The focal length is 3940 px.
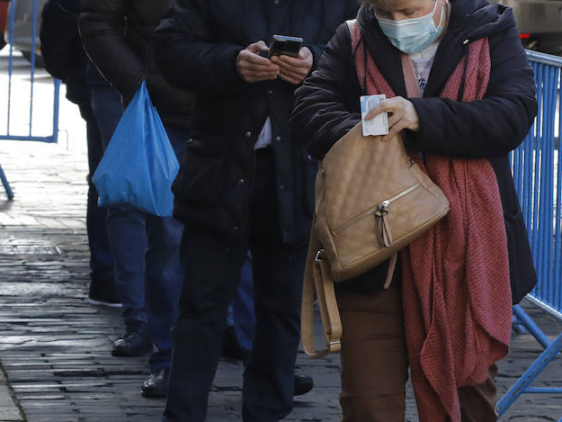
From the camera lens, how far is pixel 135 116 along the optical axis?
1334cm

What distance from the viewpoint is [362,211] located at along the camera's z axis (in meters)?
9.32

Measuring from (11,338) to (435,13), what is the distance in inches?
249

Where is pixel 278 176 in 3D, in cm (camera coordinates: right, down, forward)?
(-1, -10, 1147)

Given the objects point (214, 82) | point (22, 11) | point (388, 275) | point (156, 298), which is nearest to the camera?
point (388, 275)

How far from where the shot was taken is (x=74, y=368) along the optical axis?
47.6 feet

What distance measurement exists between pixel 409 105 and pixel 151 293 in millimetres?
4372

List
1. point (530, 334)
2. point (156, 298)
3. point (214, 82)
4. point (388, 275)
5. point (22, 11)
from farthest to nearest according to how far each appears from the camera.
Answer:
point (22, 11), point (530, 334), point (156, 298), point (214, 82), point (388, 275)

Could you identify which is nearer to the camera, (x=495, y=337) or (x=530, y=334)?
(x=495, y=337)

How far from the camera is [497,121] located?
9395 millimetres

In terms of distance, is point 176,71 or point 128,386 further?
point 128,386

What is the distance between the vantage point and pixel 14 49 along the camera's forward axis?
4586 centimetres

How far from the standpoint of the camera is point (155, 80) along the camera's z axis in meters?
13.4

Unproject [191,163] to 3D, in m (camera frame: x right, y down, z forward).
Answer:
(-0.26, -0.14, 11.66)

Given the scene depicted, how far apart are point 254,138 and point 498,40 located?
188cm

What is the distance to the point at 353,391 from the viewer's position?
9.51m

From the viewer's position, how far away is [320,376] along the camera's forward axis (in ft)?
47.9

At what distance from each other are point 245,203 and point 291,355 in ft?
2.03

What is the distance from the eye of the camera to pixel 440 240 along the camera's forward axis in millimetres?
9454

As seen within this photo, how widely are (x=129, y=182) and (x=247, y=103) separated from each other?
1791 millimetres

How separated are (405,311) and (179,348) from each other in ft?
7.82

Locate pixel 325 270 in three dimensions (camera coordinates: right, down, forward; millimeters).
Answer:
(107, 144, 9534)

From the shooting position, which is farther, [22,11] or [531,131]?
[22,11]
